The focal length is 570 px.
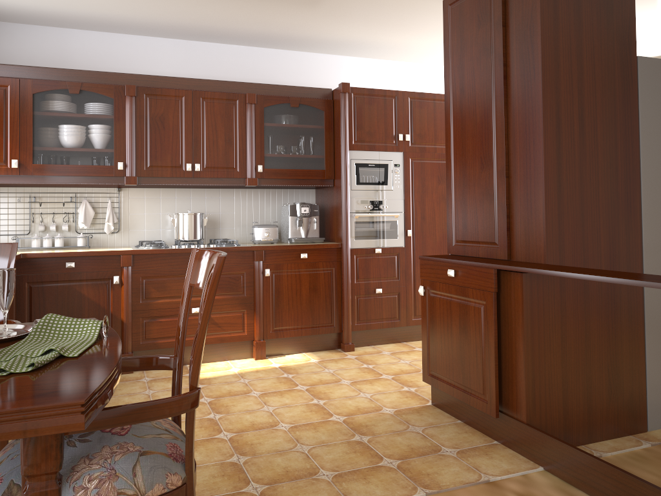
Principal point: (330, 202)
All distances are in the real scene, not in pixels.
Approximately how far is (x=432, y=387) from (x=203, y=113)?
8.06 feet

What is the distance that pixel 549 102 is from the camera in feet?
8.13

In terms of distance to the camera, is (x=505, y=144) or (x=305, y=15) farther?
(x=305, y=15)

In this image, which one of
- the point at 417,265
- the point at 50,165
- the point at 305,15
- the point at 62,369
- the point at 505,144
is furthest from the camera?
the point at 417,265

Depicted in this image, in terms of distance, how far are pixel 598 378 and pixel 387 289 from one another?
211cm

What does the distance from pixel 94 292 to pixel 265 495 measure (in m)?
2.16

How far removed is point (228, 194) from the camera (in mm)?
4653

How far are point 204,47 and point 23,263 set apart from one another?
84.3 inches

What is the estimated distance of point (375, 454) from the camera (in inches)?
95.6

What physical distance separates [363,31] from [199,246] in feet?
6.75

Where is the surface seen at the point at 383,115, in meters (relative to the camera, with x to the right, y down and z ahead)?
(0.42, -0.69, 4.55)

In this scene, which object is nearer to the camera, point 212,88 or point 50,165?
point 50,165

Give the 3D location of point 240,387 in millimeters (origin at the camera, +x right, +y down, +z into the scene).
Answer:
(-540, 1107, 3420)

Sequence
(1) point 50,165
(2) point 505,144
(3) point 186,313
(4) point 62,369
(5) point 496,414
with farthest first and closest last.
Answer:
(1) point 50,165, (2) point 505,144, (5) point 496,414, (3) point 186,313, (4) point 62,369

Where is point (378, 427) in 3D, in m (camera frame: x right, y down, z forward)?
(0.23, 1.08, 2.74)

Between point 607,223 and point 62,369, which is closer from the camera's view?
point 62,369

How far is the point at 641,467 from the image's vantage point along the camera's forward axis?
90.0 inches

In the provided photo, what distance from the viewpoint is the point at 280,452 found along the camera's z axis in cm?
246

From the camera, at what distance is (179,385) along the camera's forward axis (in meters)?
1.32

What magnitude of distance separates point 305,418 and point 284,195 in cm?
228

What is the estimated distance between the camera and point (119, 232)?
4.34 m

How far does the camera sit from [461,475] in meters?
2.22

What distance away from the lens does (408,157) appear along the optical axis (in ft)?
15.2
